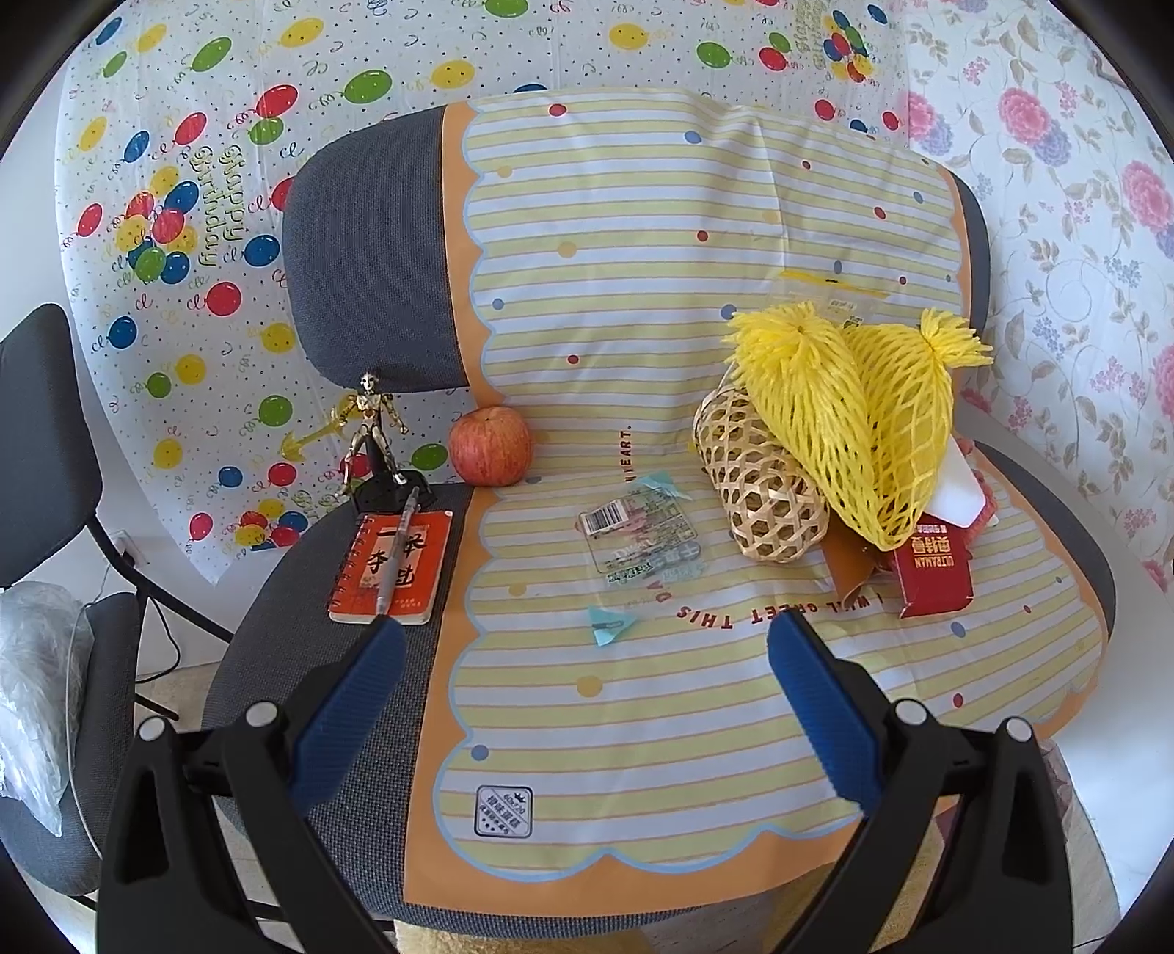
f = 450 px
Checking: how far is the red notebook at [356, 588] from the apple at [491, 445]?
About 15.9 centimetres
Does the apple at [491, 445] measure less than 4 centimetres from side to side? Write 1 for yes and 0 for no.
0
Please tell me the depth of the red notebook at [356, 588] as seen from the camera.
About 28.8 centimetres
